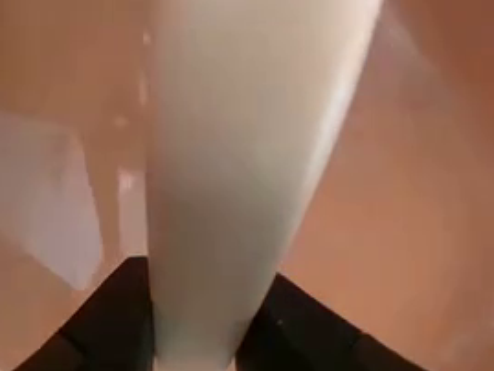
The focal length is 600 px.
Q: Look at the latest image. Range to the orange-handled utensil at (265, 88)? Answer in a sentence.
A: It's roughly 6.6 centimeters from the lens.
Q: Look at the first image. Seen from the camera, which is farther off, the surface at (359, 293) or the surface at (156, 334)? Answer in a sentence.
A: The surface at (359, 293) sits farther back.
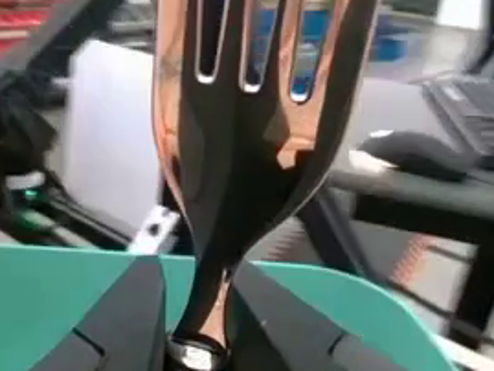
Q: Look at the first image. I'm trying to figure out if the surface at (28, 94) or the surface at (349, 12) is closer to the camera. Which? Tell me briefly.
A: Looks like the surface at (349, 12).
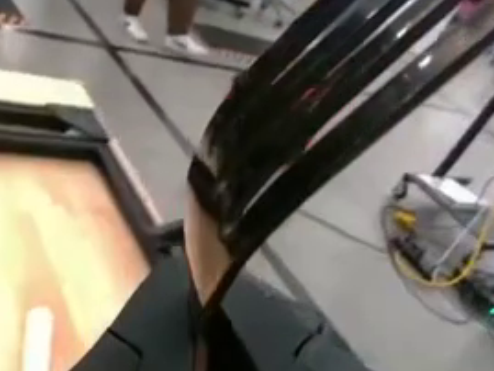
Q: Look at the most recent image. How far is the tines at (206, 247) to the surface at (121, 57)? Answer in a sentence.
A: They're about 329.1 centimeters apart.
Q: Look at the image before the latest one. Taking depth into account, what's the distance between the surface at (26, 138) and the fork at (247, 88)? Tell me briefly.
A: Roughly 51.2 centimeters in a straight line.
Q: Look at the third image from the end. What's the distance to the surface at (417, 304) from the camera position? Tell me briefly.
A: Looks like 21.6 centimeters.
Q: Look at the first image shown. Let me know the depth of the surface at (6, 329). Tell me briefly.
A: About 15.8 centimeters.
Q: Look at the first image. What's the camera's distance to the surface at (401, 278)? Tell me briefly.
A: Close to 20.7 centimeters.
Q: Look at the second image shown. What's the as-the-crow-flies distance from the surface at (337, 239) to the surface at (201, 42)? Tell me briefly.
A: roughly 29.3 centimeters
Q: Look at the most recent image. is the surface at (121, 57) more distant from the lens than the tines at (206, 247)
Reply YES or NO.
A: YES.
